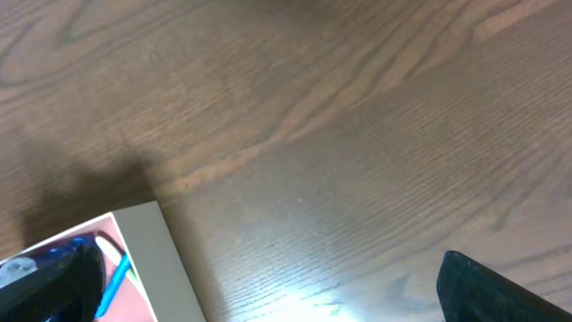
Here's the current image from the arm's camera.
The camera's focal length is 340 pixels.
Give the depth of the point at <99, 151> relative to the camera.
About 39.7cm.
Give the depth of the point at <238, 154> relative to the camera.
About 38.2cm.
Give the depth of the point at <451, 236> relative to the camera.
About 36.1cm.
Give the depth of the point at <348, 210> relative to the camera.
About 37.0cm.
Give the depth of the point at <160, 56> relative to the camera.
About 39.2cm.
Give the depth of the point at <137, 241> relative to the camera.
About 32.1cm.
